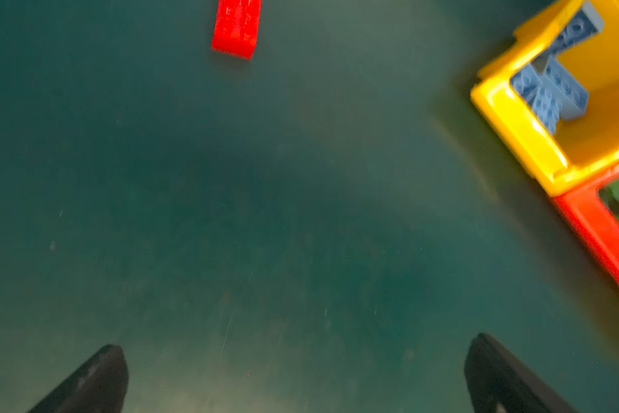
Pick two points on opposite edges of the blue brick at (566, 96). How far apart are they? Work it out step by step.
Real size ~ 6.3 cm
Edge pixels: (545, 73), (583, 115)
Size in the image = sqrt((583 - 545)**2 + (115 - 73)**2) = 57 px
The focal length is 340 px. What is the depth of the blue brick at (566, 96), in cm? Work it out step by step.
Distance from the camera = focal length * real size / size in the image = 340 * 6.3 / 57 = 37.6 cm
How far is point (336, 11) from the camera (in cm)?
31.1
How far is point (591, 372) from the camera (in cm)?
31.6
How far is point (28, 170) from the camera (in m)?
0.203
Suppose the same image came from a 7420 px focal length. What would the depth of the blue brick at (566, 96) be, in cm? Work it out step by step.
Distance from the camera = focal length * real size / size in the image = 7420 * 6.3 / 57 = 820.1 cm
